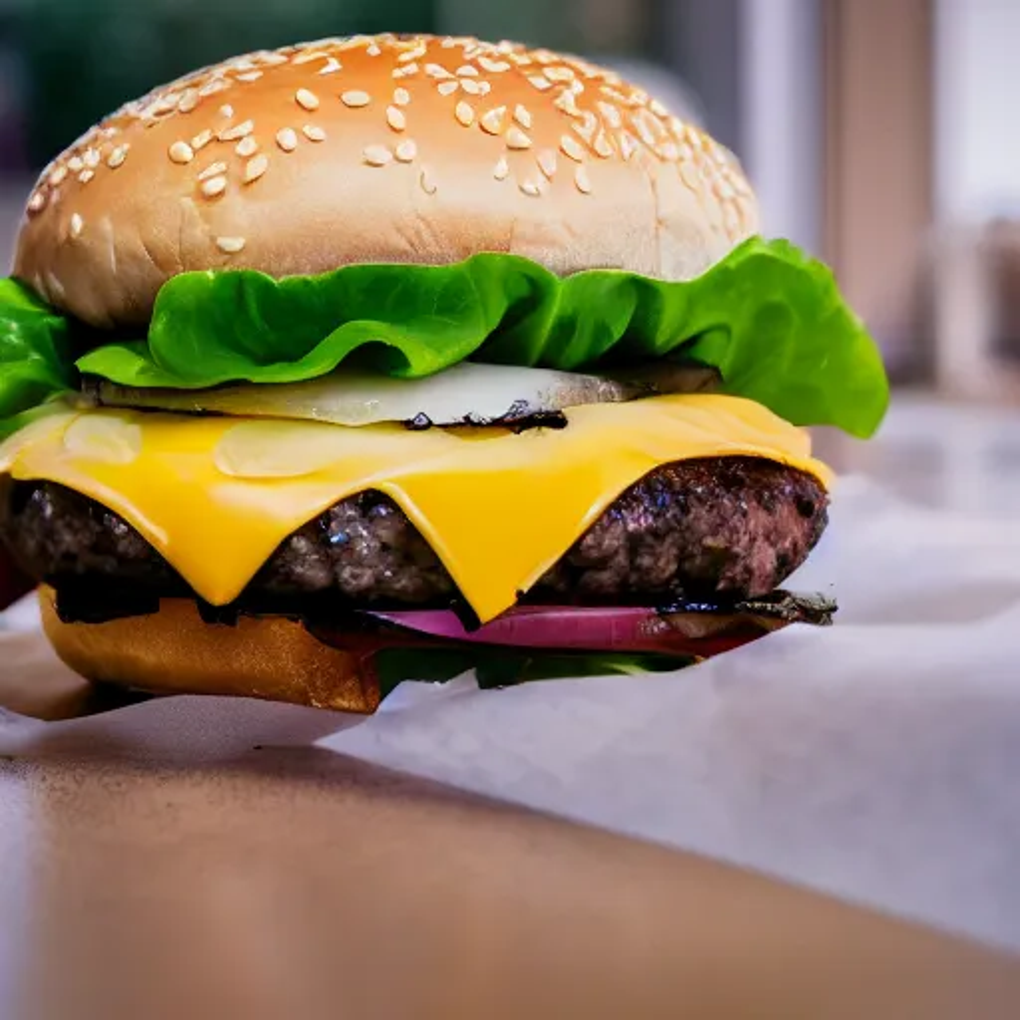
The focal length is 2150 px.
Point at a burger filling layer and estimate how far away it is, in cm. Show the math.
Pixel: (399, 564)
Edges: (16, 552), (817, 534)
Apparent size = sqrt((817 - 16)^2 + (552 - 534)^2) = 801 px
True size ≈ 11.7 cm
Depth = focal length * true size / apparent size = 2150 * 11.7 / 801 = 31.4 cm
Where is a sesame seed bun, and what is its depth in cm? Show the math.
Pixel: (379, 174)
Edges: (32, 192), (726, 156)
Apparent size = sqrt((726 - 32)^2 + (192 - 156)^2) = 695 px
True size ≈ 10.4 cm
Depth = focal length * true size / apparent size = 2150 * 10.4 / 695 = 32.2 cm
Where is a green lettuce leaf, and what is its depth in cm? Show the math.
Pixel: (526, 327)
Edges: (84, 357), (867, 333)
Apparent size = sqrt((867 - 84)^2 + (357 - 333)^2) = 783 px
True size ≈ 11.5 cm
Depth = focal length * true size / apparent size = 2150 * 11.5 / 783 = 31.6 cm
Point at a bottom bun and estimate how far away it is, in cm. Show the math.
Pixel: (212, 658)
Edges: (44, 630), (375, 686)
Apparent size = sqrt((375 - 44)^2 + (686 - 630)^2) = 336 px
True size ≈ 5.0 cm
Depth = focal length * true size / apparent size = 2150 * 5.0 / 336 = 32.0 cm
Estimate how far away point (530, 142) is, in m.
0.32
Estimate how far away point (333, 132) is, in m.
0.32
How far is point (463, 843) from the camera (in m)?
0.27
